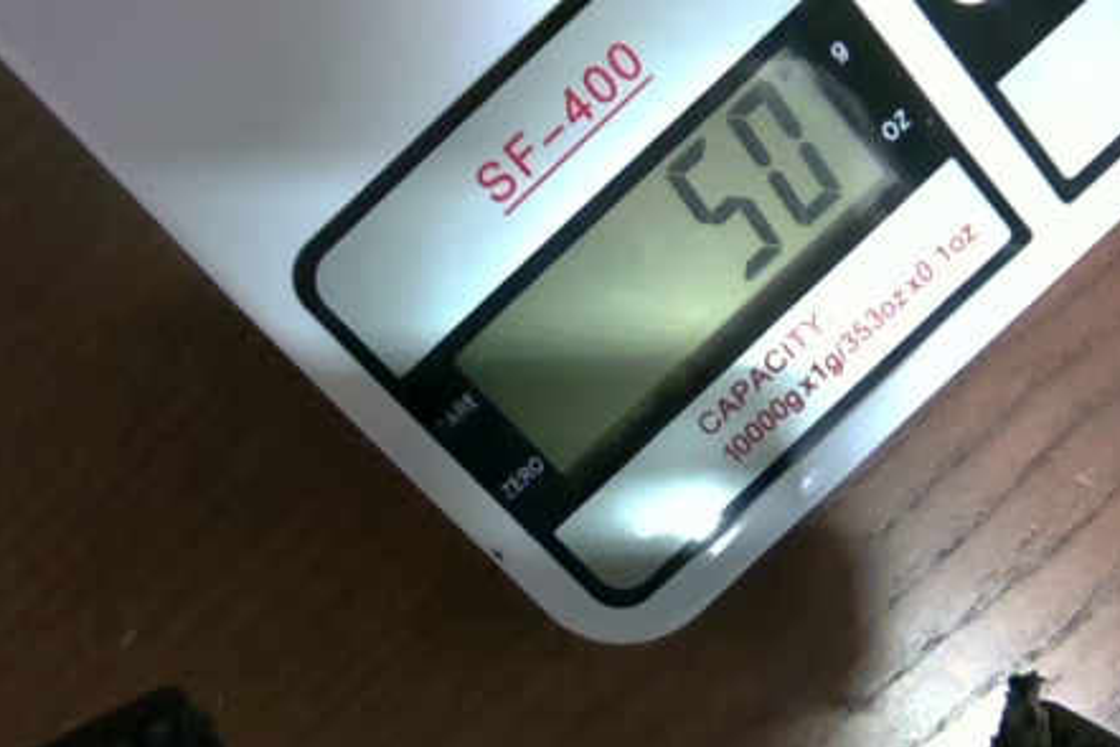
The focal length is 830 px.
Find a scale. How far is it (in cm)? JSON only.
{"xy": [631, 237], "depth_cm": 9.4}
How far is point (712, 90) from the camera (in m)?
0.092
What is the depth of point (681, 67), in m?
0.092
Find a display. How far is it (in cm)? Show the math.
Position in the image: (775, 174)
Edges: (518, 425), (839, 114)
Size in the image = √((839 − 518)² + (425 − 114)²) = 447 px
Physical size ≈ 5.1 cm
Depth = focal length × physical size ÷ size in the image = 830 × 5.1 ÷ 447 = 9.5 cm
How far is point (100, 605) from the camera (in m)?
0.114
